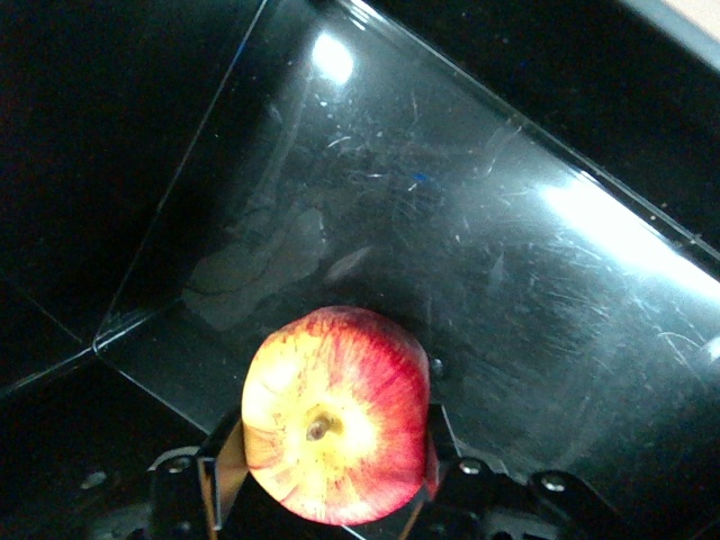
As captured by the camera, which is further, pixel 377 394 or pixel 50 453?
pixel 50 453

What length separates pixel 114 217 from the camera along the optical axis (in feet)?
0.606

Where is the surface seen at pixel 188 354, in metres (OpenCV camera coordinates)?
(-0.092, 0.042, 0.229)

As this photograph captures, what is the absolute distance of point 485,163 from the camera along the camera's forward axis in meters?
0.179

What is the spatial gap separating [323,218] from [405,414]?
0.098 meters

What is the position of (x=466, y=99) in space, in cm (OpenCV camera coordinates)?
(4.1, -7.0, 17.4)

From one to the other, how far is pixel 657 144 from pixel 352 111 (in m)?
0.111

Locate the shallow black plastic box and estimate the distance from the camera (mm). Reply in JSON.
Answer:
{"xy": [540, 281], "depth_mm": 187}

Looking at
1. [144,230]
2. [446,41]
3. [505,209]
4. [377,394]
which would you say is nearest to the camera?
[377,394]

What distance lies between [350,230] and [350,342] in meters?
0.072

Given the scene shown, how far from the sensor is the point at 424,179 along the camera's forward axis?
0.607ft

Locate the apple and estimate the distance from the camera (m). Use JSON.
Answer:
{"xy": [335, 412], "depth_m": 0.133}

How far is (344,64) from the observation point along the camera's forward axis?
17.9cm

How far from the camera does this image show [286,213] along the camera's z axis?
0.655ft

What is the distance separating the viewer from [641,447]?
0.198 m

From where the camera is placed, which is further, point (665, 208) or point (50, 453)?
point (50, 453)

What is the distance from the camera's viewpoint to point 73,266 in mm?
183

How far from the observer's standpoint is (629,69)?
0.313 ft

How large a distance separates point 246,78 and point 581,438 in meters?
0.222
